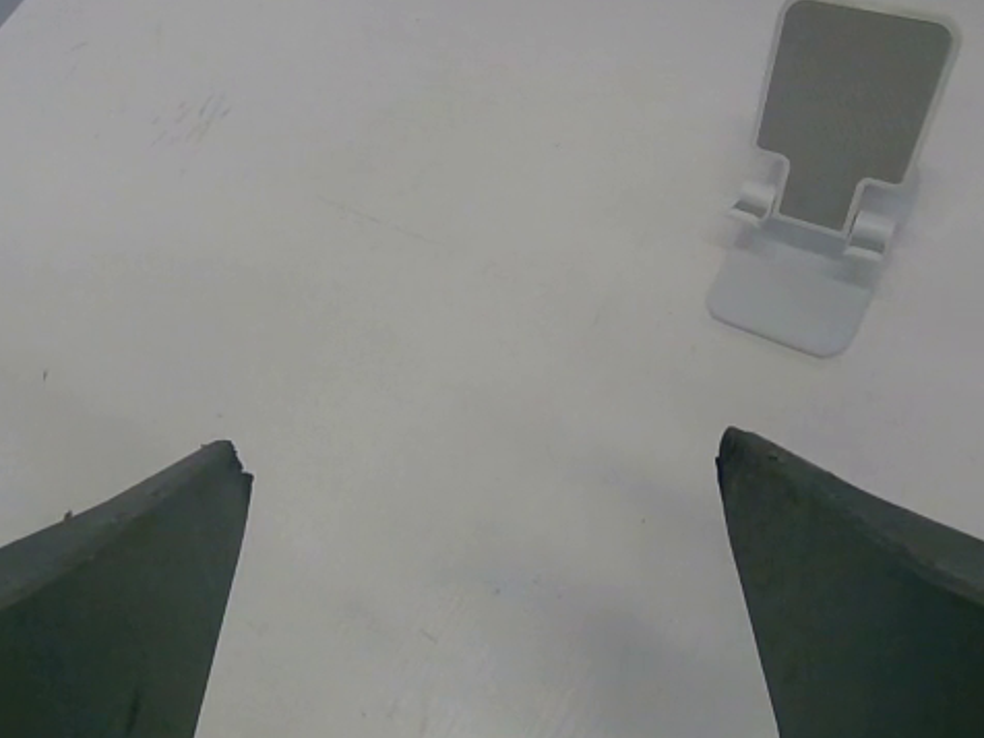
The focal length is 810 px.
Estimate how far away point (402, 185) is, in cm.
47.2
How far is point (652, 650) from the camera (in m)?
0.333
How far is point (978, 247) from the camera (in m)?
0.364
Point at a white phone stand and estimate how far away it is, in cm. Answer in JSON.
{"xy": [856, 75], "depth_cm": 30.4}
